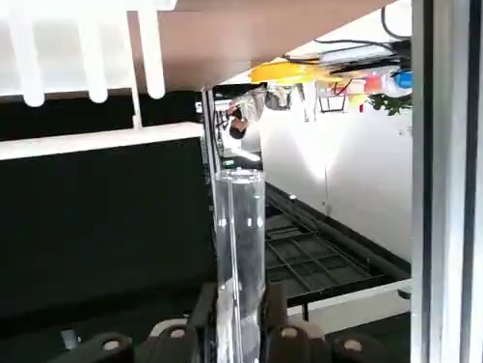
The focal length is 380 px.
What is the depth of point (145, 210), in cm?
139.3
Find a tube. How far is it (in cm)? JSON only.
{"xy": [240, 188], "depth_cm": 13.5}
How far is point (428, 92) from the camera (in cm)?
26.1
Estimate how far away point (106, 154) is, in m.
1.333
